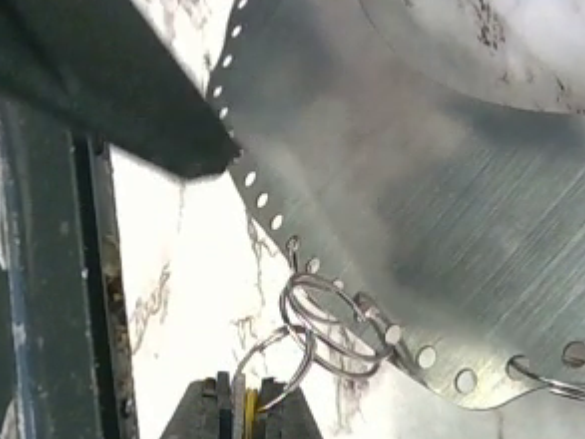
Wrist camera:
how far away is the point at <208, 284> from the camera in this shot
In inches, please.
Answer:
10.4 in
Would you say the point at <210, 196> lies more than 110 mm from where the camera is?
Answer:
yep
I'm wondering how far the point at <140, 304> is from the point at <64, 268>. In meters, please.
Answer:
0.065 m
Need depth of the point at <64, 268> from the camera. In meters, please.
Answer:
0.341 m
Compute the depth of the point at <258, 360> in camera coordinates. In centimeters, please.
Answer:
24.4 cm
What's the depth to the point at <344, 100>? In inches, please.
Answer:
6.6 in
